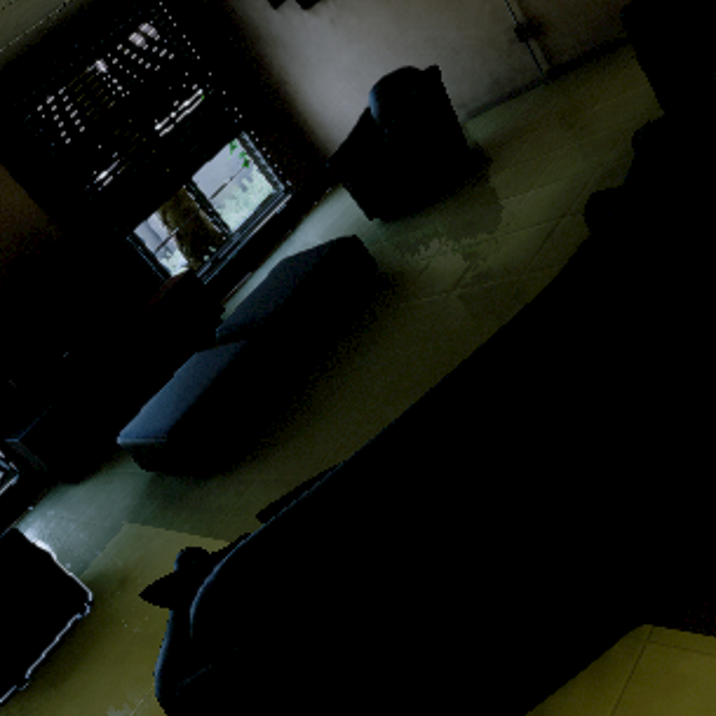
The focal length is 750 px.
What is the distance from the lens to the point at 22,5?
5368 mm

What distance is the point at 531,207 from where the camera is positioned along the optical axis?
484 cm

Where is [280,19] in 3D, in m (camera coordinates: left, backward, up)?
(0.81, -7.97, 3.28)

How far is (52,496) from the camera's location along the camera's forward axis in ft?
20.6

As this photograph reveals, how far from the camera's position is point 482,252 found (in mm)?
4750

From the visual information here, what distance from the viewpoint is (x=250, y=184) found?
1534 cm

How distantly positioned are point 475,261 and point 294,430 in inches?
59.0

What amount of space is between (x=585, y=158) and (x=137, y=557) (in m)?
3.65

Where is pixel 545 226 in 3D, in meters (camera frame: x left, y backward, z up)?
(-1.04, -4.48, 0.70)

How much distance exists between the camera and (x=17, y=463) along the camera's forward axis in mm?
6466

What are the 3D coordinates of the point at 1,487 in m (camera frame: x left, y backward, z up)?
(3.17, -6.34, -1.17)

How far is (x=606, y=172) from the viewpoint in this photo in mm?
4571

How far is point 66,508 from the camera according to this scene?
228 inches

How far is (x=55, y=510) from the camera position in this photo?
5.93m
